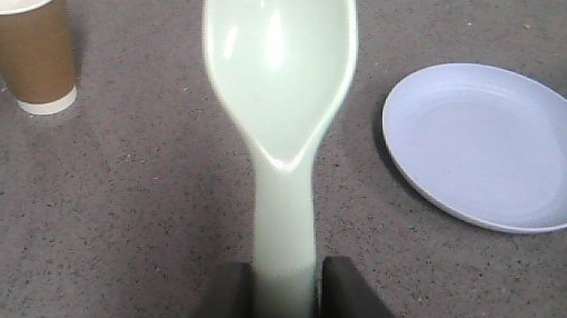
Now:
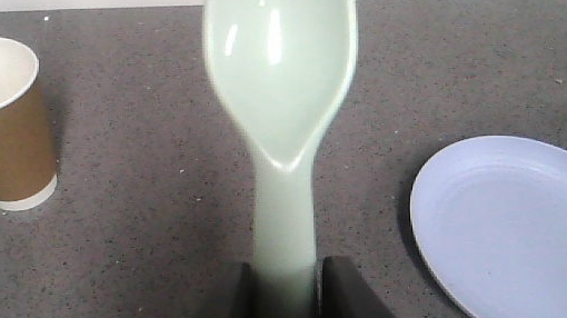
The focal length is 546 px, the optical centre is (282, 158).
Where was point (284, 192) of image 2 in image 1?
moved
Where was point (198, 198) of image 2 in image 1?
[199, 110]
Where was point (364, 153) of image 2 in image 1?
hidden
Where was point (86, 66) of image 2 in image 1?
[101, 4]
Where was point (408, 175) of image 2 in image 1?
[384, 96]
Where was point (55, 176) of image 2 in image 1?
[74, 88]
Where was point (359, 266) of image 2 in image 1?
[337, 164]
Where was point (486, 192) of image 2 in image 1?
[452, 111]
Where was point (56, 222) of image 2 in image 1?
[76, 124]
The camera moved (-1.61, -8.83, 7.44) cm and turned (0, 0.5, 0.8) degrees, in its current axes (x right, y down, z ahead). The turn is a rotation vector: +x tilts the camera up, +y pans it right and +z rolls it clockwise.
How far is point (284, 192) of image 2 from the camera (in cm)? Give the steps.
In image 1: it moved, so can't triangulate
Depth ≈ 12.1 cm
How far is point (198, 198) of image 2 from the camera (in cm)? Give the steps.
In image 1: (199, 110)
Lens distortion: small
With the camera's turn undone = (199, 110) rotated by (0, -0.5, -0.8) degrees = (193, 111)
Shift in y = 111 − 198 = -87 px
Pixels from centre = 111 − 158 = -47 px
Depth = (focal length × move down − pixels from centre × move ahead) / shift = (546 × (-8.83) − (-47) × 7.44) / (-87) = (-4821.18 − (-349.68)) / (-87) = -4471.5 / (-87) = 51.4 cm
